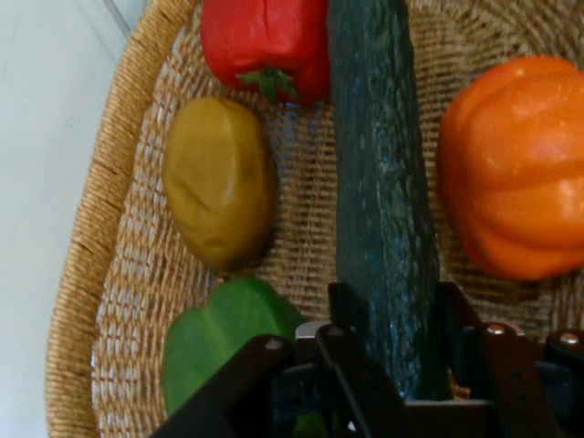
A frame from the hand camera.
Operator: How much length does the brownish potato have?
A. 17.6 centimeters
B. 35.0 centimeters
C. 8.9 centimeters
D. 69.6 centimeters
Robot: C.
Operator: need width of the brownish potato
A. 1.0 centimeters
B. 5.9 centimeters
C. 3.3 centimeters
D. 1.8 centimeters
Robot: B.
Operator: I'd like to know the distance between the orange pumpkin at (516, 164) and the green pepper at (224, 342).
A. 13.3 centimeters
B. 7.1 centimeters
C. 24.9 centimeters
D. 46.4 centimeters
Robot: A.
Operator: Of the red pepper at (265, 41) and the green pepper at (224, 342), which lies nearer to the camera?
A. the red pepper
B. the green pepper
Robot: B.
